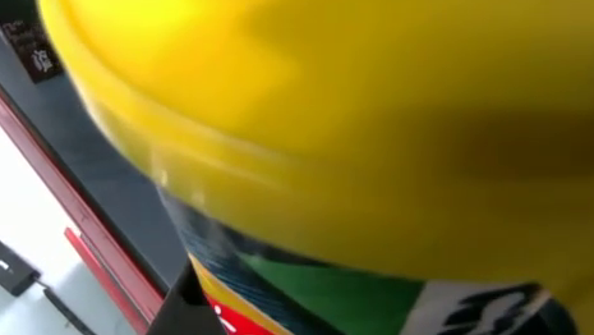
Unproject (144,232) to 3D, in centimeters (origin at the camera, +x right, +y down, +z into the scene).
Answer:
(-15.1, 6.4, 41.2)

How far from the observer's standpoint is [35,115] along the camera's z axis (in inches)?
20.03

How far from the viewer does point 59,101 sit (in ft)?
1.738

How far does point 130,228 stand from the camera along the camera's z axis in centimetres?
41.4

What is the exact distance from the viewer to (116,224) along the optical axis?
417mm

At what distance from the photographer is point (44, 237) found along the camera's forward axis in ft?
4.573

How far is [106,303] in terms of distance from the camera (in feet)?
4.148

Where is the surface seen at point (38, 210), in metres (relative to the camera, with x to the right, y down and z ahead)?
(-0.900, 0.151, 1.451)

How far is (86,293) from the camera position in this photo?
1.282m

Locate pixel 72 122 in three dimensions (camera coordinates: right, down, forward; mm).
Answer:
(-271, -54, 508)

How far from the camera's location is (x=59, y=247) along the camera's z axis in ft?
4.506

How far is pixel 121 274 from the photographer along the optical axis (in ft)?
1.286

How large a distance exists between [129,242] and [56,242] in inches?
46.65
